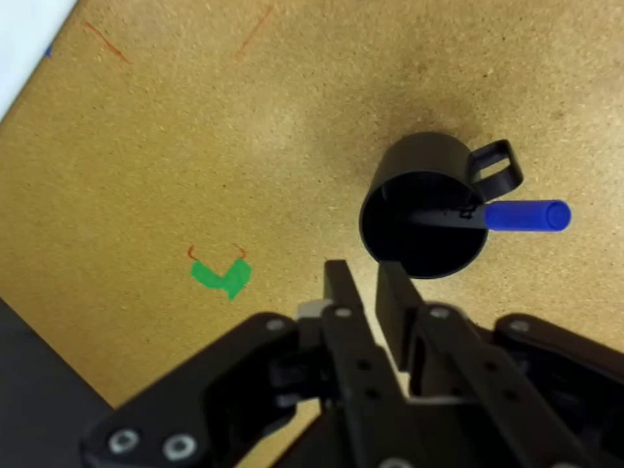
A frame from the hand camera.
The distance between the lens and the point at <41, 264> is 61.2 centimeters.
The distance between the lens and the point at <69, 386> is 68.8 centimeters.
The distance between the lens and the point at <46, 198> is 55.5 centimeters.
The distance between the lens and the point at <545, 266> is 42.6 centimeters.
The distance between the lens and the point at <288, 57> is 40.3 centimeters.
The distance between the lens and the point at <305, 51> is 39.7 centimeters.
